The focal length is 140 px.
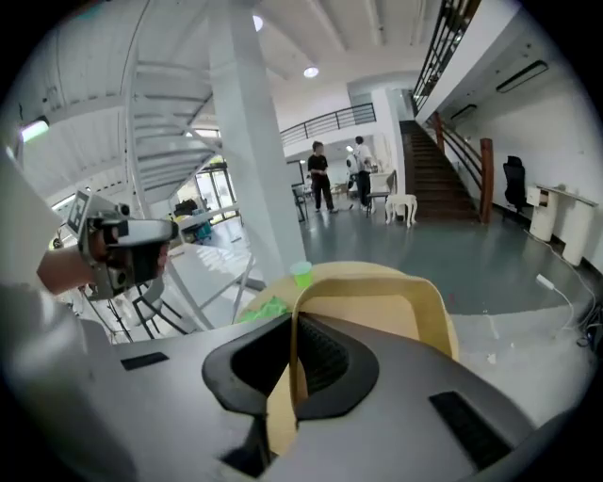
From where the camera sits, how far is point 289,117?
5.224m

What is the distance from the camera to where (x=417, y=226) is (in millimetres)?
1733

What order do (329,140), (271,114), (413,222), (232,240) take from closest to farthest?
(271,114) < (413,222) < (232,240) < (329,140)

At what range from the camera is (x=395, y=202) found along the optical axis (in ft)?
6.120

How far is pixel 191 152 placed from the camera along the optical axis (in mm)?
707

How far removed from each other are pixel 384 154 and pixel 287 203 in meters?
3.242

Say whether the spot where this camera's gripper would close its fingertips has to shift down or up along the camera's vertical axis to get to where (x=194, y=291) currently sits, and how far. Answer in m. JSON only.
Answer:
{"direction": "down", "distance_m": 0.265}

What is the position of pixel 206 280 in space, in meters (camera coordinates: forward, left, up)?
(0.856, 0.631, -0.267)

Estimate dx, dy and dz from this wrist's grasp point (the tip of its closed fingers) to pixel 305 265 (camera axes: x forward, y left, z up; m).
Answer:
(0.393, -0.029, -0.036)

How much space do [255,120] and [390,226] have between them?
2.140m

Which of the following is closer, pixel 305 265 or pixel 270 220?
pixel 305 265

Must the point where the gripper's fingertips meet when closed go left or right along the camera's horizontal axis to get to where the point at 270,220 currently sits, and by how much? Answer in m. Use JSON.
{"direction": "left", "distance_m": 0.136}

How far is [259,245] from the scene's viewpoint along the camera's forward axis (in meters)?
0.815

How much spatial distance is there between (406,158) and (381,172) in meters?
0.926

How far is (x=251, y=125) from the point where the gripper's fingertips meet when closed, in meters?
0.768

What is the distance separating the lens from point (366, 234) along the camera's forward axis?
1.897 m

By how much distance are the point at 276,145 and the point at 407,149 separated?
6.804 feet

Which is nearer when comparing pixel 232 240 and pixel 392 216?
pixel 392 216

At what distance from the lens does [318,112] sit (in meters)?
4.682

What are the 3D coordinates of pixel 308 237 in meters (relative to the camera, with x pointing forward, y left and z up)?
(2.290, -0.147, 0.053)

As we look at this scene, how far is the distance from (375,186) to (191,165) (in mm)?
2926

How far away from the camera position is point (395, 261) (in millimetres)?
1243

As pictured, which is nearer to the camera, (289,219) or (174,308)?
(289,219)

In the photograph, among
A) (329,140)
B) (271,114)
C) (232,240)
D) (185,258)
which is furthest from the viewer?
(329,140)

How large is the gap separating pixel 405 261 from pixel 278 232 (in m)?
1.250

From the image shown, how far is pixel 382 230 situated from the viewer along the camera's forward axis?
1.898 m

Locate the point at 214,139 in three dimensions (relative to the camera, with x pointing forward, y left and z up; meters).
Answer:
(0.644, 0.487, 0.581)
